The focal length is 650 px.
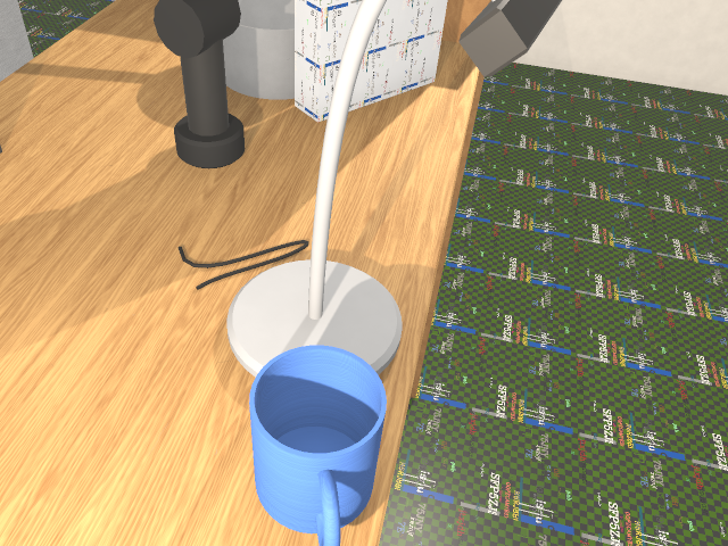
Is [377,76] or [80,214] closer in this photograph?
[80,214]

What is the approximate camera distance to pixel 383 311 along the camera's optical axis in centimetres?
56.7

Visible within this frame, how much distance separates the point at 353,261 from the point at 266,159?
20.0 centimetres

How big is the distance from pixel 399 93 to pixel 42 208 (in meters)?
0.487

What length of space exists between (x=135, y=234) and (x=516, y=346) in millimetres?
1366

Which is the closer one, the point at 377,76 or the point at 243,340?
the point at 243,340

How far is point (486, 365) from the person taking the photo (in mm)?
1759

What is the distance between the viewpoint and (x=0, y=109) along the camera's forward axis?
0.800 meters

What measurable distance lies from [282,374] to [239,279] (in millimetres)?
194

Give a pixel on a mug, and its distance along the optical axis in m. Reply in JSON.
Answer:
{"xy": [316, 420], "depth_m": 0.486}

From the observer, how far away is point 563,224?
2248mm

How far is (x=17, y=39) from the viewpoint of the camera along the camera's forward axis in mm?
1204

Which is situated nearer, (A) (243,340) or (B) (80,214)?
(A) (243,340)

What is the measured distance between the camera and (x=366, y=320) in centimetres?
55.7

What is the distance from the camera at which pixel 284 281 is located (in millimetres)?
585

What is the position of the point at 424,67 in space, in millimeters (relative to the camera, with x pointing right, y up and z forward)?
(84, 284, 904)

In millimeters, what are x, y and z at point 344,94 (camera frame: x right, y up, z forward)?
(-13, 111, 406)

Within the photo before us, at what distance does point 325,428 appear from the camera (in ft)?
1.610
